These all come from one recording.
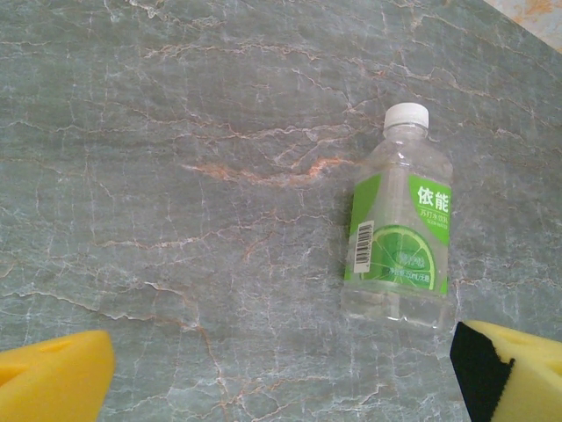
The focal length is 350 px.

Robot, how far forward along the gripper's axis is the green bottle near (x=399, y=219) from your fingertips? About 0.125 m along the axis.
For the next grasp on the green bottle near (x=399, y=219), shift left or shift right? Right!
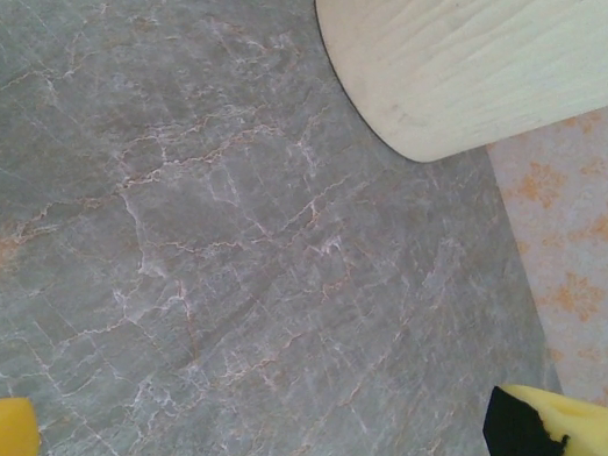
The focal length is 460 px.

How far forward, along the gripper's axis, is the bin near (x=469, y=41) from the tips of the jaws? 0.267 m forward.
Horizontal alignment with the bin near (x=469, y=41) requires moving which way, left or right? From what I can see, right.
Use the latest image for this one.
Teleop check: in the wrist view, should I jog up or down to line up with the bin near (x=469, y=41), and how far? It's 0.060 m up.
